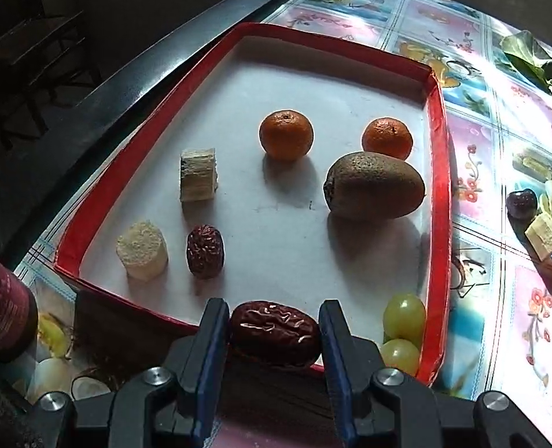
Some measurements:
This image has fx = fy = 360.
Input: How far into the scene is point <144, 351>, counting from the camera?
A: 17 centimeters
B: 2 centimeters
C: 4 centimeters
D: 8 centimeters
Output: A
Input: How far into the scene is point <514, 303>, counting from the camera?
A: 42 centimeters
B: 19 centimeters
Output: B
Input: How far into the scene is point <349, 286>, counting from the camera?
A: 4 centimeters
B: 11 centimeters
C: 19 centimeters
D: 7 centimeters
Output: C
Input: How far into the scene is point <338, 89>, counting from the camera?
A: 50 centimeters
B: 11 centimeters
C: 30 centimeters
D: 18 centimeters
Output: C
